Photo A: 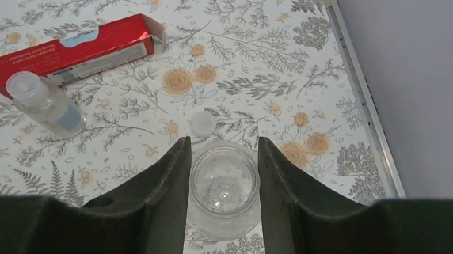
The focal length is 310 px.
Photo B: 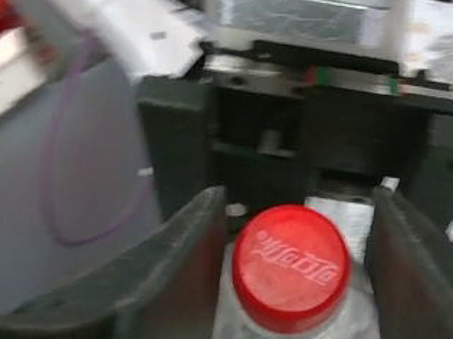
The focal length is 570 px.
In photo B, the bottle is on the right.
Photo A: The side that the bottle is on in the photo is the left.
